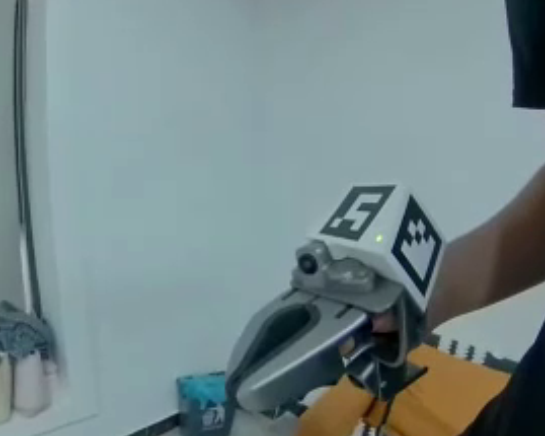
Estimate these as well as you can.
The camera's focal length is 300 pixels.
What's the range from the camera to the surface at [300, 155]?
The depth is 151.8 cm.
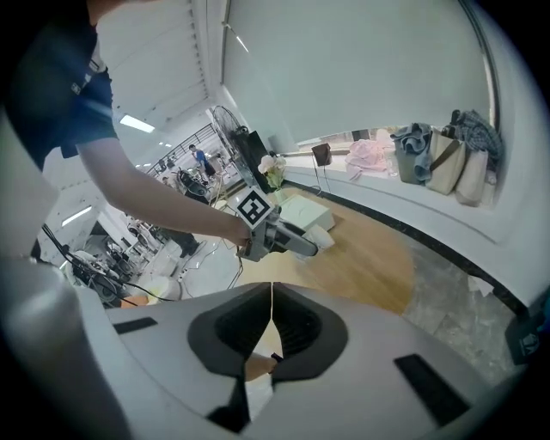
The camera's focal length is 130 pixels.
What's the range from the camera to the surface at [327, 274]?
The depth is 34.5 cm.
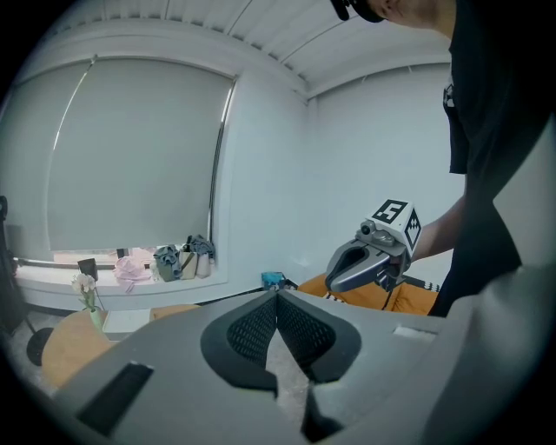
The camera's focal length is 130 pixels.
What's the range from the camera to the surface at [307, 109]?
The depth is 154.6 cm.
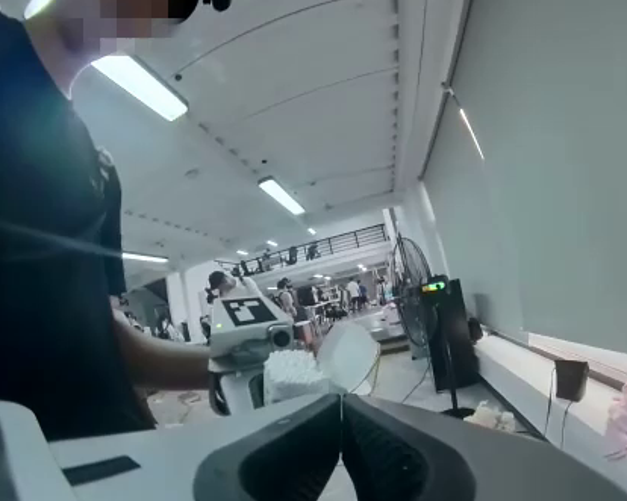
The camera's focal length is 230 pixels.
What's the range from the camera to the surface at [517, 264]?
The depth is 120.8 cm.
